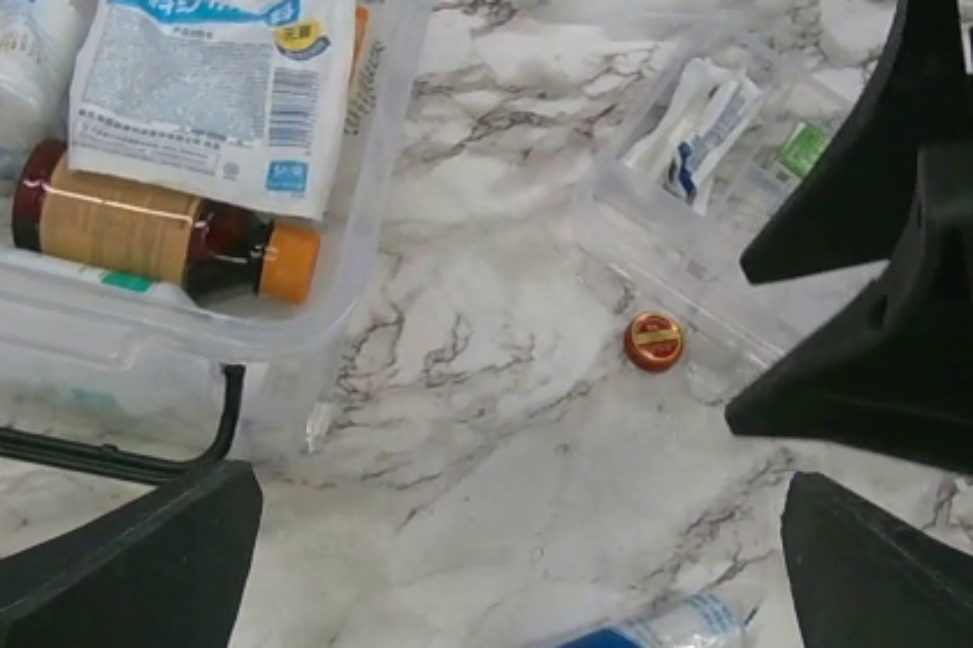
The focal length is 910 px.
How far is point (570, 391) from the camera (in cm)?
38.0
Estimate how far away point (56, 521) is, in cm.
30.7
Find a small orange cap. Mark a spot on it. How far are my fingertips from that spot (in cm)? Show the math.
Where the fingertips would meet: at (510, 495), depth: about 14.9 cm
Small orange cap: at (293, 252), depth: about 33.0 cm
Ahead = object depth - fingertip depth = 33.0 - 14.9 = 18.1 cm
Right of the fingertips: about -8.6 cm
Down from the fingertips: about -6.5 cm
Total distance = sqrt(ahead^2 + right^2 + down^2) = sqrt(18.1^2 + (-8.6)^2 + (-6.5)^2) = 21.1 cm
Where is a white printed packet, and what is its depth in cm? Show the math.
Position in the image: (210, 77)
Edge pixels: (88, 32), (346, 92)
Size in the image = sqrt((346 - 88)^2 + (92 - 32)^2) = 265 px
True size: about 8.9 cm
Distance from the camera = focal length * true size / size in the image = 910 * 8.9 / 265 = 30.6 cm
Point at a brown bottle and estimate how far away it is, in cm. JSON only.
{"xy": [117, 224], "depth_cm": 30.8}
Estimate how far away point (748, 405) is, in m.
0.269
